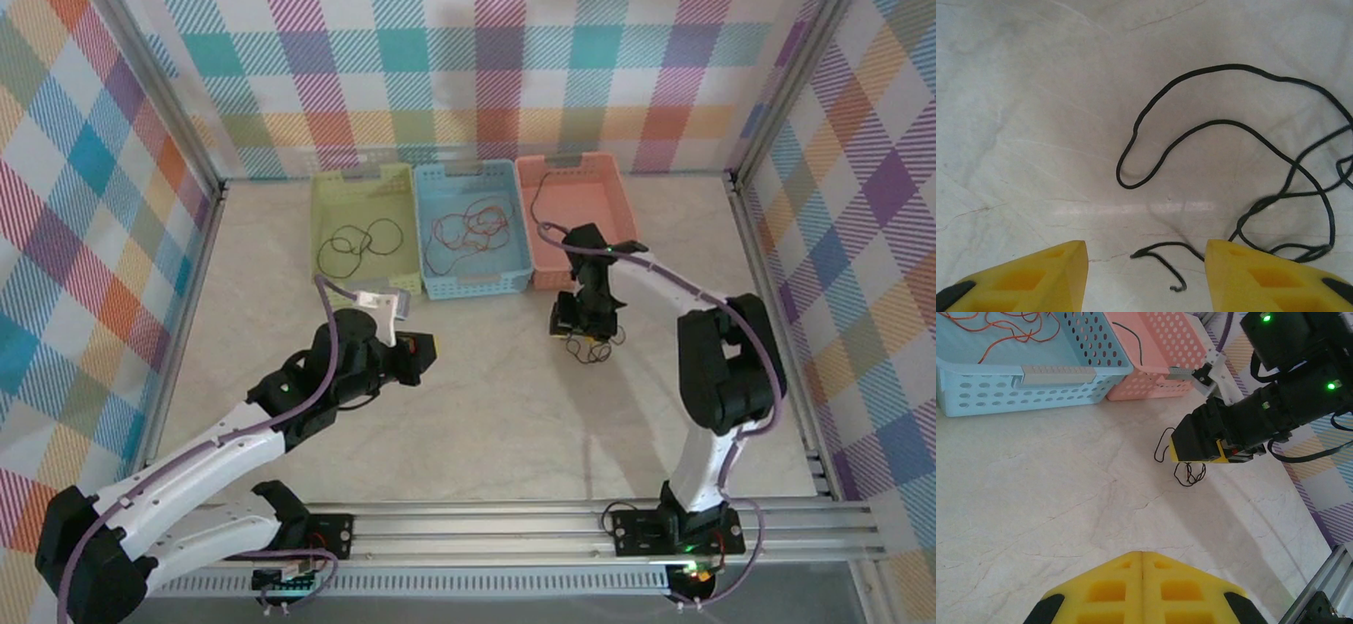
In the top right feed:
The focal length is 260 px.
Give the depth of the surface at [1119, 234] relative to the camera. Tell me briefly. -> About 13.6 centimetres.
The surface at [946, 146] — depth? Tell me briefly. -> 13.2 centimetres.
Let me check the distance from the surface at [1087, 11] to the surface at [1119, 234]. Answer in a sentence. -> They're about 10.5 centimetres apart.
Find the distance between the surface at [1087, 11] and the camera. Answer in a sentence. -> It's about 9.8 centimetres away.
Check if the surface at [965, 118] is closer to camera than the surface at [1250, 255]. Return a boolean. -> false
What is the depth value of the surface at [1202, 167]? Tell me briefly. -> About 11.5 centimetres.
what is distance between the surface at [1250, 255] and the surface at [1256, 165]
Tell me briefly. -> About 4.7 centimetres, straight-line.
